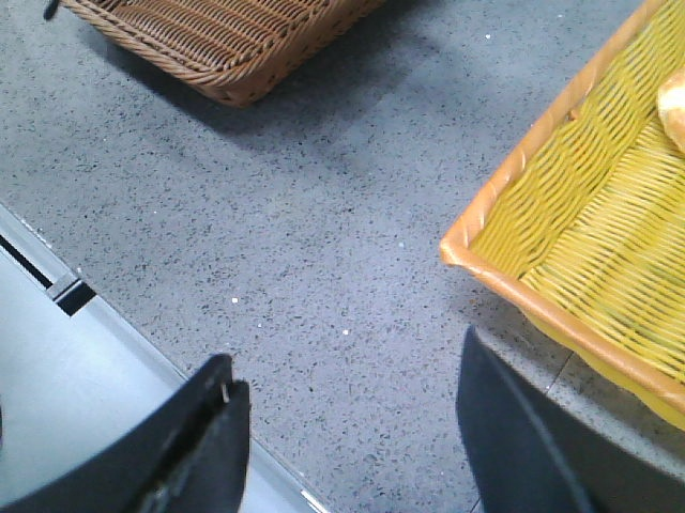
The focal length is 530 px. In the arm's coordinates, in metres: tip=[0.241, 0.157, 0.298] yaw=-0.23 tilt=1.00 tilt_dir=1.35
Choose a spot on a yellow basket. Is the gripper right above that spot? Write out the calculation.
Yellow basket: at (572, 232)
Where the gripper would land: below the image
Error right in the image ≈ 0.139 m
Error up in the image ≈ 0.161 m
Image right, in the arm's axes = (cos(yaw), sin(yaw)) = (cos(-0.23), sin(-0.23)) = (0.974, -0.228)
Image up, in the arm's axes = (-sin(yaw), cos(yaw)) = (0.228, 0.974)
Move = error right × image right + error up × image up = 0.139 × (0.974, -0.228) + 0.161 × (0.228, 0.974) = (0.172, 0.125) m
New position = tip + move = (0.241, 0.157) + (0.172, 0.125) = (0.413, 0.282) m
Distance to move = √(0.172² + 0.125²) = 0.213 m
Lined up (within 0.02 m)? 0.213 ≥ 0.02, so no
